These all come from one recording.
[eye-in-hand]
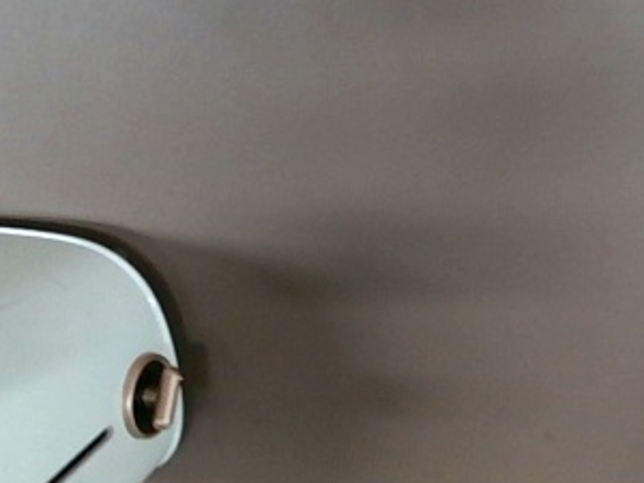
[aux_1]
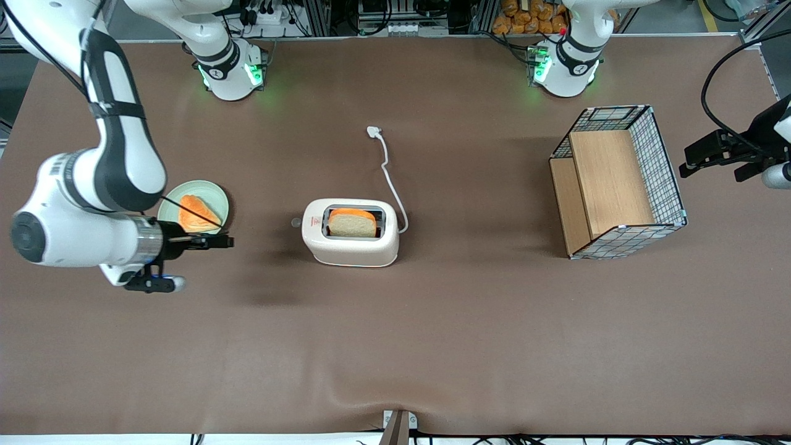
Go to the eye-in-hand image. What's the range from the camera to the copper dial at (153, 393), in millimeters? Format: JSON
{"answer_mm": 385}
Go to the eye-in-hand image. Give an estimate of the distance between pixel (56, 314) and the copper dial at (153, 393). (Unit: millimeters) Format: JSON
{"answer_mm": 59}
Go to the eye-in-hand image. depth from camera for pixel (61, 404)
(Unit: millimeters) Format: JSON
{"answer_mm": 338}
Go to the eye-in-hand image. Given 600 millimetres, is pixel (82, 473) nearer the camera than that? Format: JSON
{"answer": true}
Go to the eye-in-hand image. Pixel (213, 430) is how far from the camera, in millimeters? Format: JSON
{"answer_mm": 439}
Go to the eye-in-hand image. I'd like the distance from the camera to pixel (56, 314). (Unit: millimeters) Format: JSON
{"answer_mm": 356}
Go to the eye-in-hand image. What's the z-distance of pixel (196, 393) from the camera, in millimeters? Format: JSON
{"answer_mm": 433}
